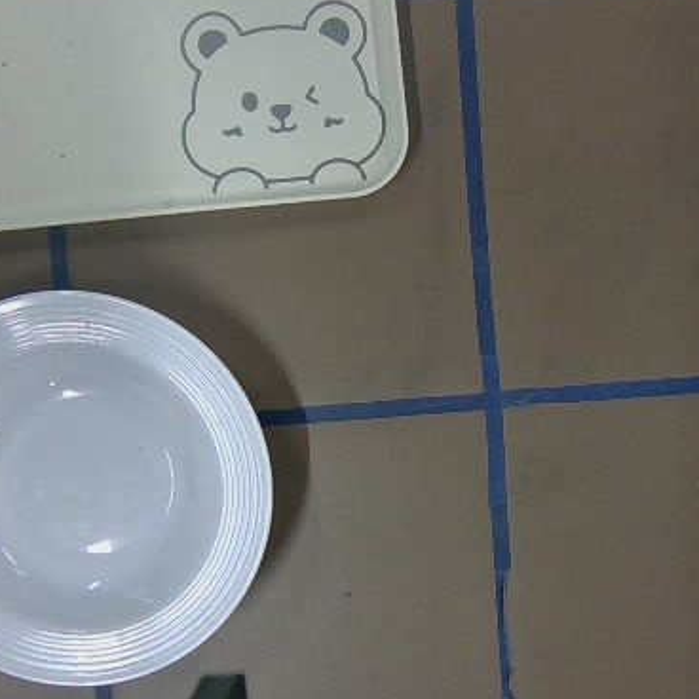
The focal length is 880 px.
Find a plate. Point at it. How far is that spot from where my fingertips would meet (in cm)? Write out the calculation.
Where the fingertips would meet: at (513, 694), depth ≈ 16.0 cm
Plate: at (75, 511), depth ≈ 51.6 cm
Ahead = object depth − fingertip depth = 51.6 − 16.0 = 35.6 cm
Right of the fingertips ≈ -23.4 cm
Down from the fingertips ≈ 2.7 cm
Distance = √(ahead² + right² + down²) = √(35.6² + (-23.4)² + 2.7²) = 42.7 cm
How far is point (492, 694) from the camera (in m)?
0.534
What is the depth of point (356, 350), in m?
0.516
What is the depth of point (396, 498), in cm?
52.3
